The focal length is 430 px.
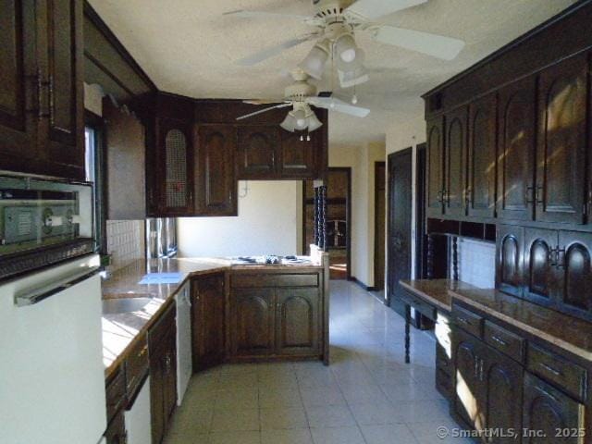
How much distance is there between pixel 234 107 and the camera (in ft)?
12.9

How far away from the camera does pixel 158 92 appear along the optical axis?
3.61 metres

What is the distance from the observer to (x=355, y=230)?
24.5ft

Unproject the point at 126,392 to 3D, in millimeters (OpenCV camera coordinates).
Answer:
(-697, 700, 1750)

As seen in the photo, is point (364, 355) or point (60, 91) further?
point (364, 355)

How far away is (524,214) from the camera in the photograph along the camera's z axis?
96.5 inches

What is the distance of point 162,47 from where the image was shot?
2584 mm

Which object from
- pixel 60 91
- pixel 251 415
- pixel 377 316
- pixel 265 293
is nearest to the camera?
pixel 60 91

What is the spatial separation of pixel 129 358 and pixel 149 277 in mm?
1489

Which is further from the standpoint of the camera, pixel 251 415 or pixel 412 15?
pixel 251 415

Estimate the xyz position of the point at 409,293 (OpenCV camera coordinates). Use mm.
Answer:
(949, 600, 3570)

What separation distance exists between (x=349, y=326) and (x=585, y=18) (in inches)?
148

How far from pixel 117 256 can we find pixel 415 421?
260cm

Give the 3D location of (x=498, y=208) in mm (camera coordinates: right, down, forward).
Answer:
(1300, -86, 2742)

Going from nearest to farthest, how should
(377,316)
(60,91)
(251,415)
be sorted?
(60,91) → (251,415) → (377,316)

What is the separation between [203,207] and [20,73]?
2964 mm

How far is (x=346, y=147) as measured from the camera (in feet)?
24.3

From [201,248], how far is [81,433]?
15.9 ft

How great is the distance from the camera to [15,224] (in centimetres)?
87

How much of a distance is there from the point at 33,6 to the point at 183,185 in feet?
9.29

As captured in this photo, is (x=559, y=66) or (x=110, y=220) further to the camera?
(x=110, y=220)

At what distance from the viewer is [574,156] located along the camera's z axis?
206 centimetres

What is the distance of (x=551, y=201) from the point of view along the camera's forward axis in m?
2.23
